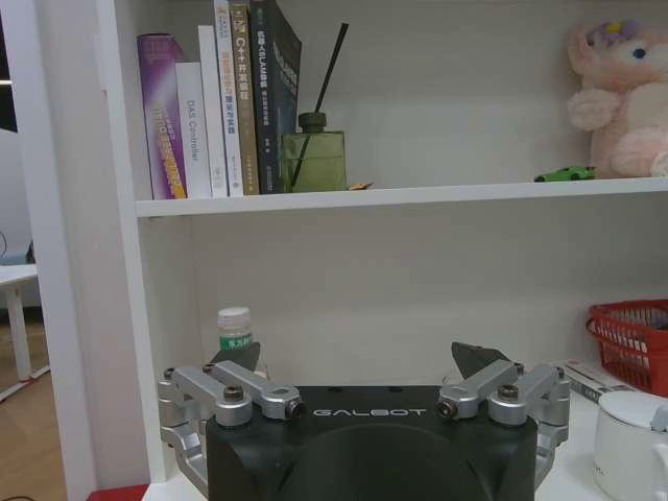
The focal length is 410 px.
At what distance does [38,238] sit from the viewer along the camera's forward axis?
2.194ft

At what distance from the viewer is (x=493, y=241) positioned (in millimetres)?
762

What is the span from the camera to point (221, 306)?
2.376 ft

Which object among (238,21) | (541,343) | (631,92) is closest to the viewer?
(238,21)

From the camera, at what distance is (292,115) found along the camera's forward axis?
2.142ft

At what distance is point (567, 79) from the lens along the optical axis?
2.426 ft

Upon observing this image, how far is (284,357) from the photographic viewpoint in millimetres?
754

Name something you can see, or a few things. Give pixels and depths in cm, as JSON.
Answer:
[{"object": "bottle", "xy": [235, 327], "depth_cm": 51.4}, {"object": "mug", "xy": [630, 444], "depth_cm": 41.8}]

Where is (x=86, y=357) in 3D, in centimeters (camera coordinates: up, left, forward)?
(-18.0, 44.3, 72.9)

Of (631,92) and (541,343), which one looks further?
(541,343)

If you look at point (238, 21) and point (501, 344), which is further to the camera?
point (501, 344)

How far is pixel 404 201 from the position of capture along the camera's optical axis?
1.589ft

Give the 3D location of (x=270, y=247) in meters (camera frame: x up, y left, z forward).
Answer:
(0.015, 0.113, 0.729)

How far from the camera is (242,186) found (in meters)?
0.53

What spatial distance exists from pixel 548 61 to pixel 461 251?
1.225 feet

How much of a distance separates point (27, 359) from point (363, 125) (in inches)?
122.69

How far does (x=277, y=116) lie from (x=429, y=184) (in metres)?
0.32

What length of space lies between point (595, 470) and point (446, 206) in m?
0.45
